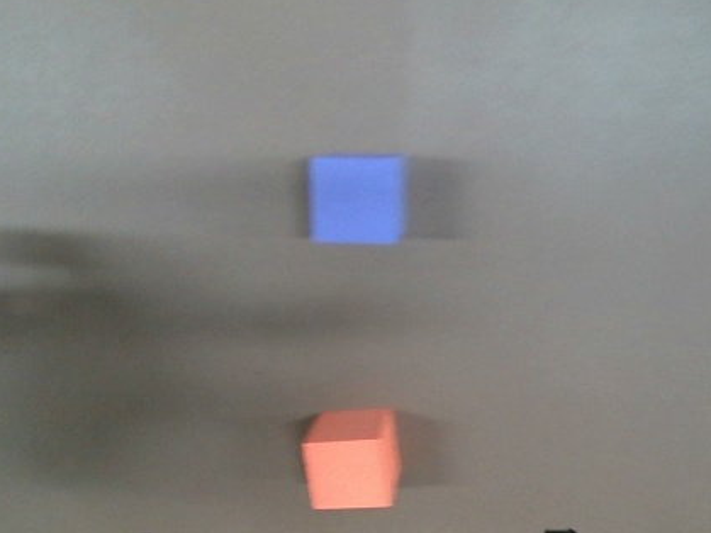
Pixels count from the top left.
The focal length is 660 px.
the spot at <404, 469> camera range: 22.4 inches
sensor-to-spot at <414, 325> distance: 21.1 inches
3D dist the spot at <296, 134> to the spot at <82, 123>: 7.0 inches
